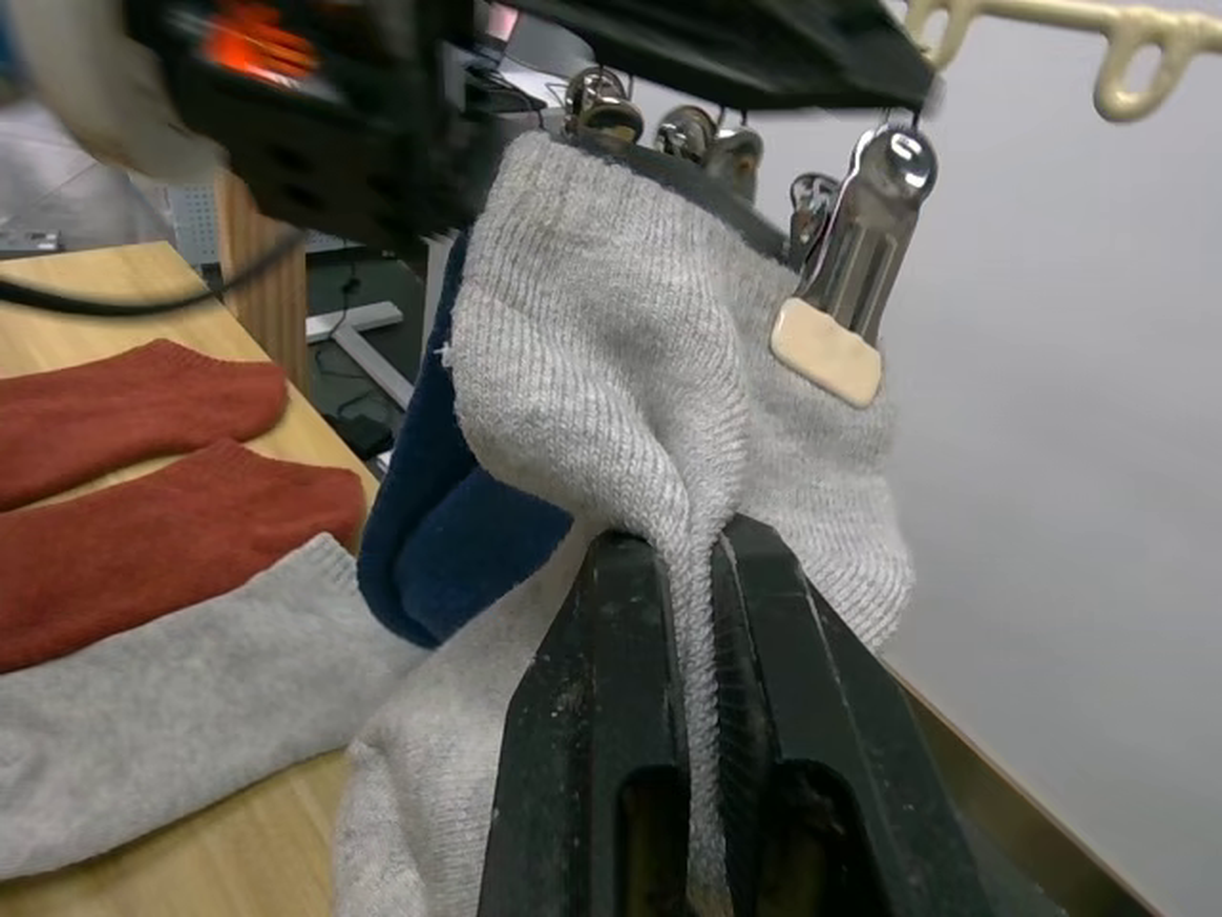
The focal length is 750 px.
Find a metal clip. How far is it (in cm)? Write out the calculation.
Pixel: (850, 272)
Edge pixels: (833, 318), (906, 127)
Size in pixels = sqrt((906 - 833)^2 + (318 - 127)^2) = 204 px
Actual size ≈ 3.4 cm
Depth = focal length * actual size / size in pixels = 750 * 3.4 / 204 = 12.5 cm
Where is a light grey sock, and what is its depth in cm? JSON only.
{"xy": [149, 725], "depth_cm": 27.6}
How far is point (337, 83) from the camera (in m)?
0.12
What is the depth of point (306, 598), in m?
0.33
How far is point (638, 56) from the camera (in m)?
0.12
